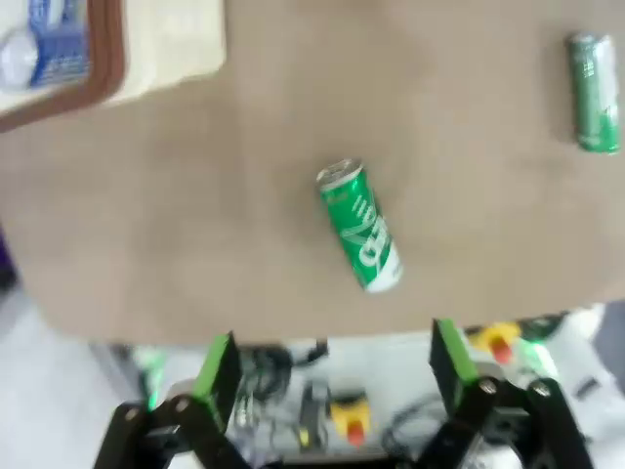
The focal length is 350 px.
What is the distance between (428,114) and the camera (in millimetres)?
324

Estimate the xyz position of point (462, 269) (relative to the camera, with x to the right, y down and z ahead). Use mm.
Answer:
(186, 36, 415)

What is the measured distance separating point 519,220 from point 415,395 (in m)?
0.53

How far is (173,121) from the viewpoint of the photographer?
1.066ft

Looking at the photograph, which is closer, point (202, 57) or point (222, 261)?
point (202, 57)

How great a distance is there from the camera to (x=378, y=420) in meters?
0.78

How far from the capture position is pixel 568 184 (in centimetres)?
35.8

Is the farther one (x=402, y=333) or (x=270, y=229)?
(x=402, y=333)

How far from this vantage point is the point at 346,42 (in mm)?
290

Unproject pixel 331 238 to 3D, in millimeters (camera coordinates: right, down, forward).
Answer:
(20, -1, 393)

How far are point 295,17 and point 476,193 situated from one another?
0.868 ft

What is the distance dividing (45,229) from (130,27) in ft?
1.24

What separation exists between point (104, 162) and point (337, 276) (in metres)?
0.30

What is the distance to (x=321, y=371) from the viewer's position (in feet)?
2.28

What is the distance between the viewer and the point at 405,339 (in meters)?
0.66

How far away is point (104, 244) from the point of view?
393mm

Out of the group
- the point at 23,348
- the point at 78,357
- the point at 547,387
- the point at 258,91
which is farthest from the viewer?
the point at 78,357

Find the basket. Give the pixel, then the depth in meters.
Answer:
(166, 44), 0.183 meters
